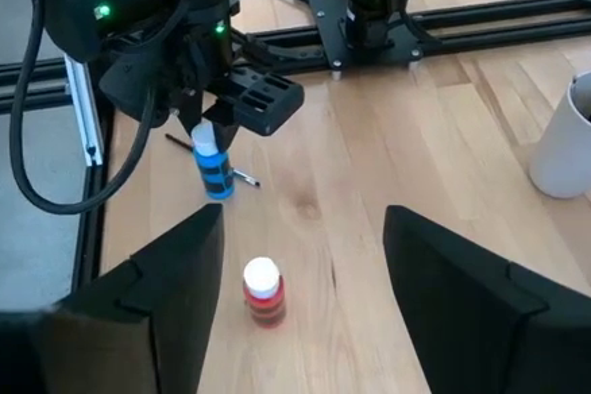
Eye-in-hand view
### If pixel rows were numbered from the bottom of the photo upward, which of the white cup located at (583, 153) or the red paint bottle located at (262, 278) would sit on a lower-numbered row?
the red paint bottle

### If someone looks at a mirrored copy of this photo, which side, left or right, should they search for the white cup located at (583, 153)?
left

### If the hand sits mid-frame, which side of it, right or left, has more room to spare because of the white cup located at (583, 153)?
left

